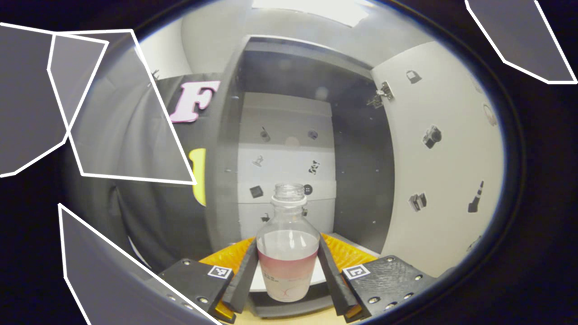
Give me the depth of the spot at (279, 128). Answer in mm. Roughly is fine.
Approx. 530 mm.
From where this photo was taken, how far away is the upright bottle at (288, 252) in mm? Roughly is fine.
Approx. 99 mm.
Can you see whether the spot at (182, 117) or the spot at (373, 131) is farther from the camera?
The spot at (182, 117).
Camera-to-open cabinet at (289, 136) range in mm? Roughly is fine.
Approx. 538 mm.
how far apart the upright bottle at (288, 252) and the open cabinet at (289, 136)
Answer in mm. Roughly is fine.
Approx. 487 mm.
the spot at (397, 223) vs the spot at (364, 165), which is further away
The spot at (364, 165).
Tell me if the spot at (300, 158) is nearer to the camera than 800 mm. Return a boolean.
True
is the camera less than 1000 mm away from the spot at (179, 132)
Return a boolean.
True
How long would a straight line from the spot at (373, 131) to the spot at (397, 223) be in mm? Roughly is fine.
Approx. 297 mm.
